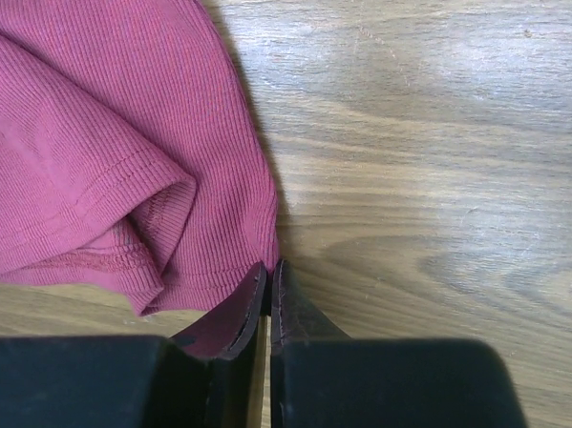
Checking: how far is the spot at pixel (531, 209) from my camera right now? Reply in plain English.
Approximately 123 mm.
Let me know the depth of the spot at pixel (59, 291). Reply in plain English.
I'd say 185 mm.
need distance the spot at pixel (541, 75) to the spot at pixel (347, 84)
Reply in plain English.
Roughly 58 mm.
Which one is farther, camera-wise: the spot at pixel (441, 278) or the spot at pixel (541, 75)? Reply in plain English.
My answer is the spot at pixel (441, 278).
